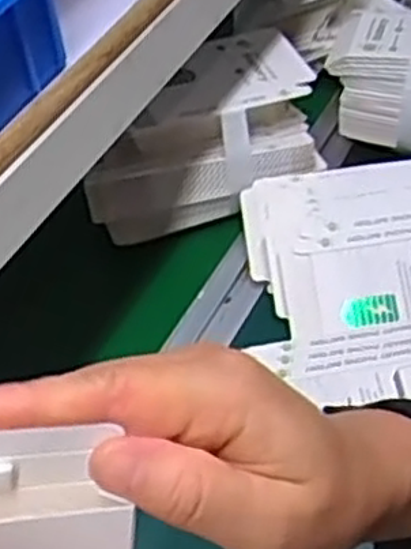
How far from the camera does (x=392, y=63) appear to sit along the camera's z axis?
2.186 feet

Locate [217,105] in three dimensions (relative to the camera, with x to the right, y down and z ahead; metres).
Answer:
(0.009, -0.122, 0.655)

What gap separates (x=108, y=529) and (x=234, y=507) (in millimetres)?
36

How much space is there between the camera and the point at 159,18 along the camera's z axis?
1.660ft

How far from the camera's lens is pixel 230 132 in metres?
0.663

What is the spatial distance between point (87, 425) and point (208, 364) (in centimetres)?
3.9

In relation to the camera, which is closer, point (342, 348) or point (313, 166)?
point (342, 348)

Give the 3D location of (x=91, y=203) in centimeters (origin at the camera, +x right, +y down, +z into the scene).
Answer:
(-8.3, -5.1, 66.5)

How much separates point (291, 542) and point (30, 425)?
82 mm

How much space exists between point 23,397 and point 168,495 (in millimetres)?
47

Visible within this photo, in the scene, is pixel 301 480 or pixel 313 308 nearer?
pixel 301 480

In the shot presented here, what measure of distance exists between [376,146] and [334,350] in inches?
7.86

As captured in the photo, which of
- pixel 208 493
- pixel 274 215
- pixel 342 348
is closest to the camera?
pixel 208 493

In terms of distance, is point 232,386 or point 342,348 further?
point 342,348

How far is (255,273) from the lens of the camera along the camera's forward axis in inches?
25.62

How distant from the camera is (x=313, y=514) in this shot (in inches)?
10.22

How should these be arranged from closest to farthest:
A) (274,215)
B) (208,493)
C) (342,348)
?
(208,493) < (342,348) < (274,215)

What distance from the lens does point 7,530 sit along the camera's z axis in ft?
0.798

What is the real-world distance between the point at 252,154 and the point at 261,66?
0.077m

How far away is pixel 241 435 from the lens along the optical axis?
0.850ft

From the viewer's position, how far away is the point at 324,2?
752mm

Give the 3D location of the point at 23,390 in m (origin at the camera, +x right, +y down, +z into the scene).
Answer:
(-0.049, 0.032, 0.248)

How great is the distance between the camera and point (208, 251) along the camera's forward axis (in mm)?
695
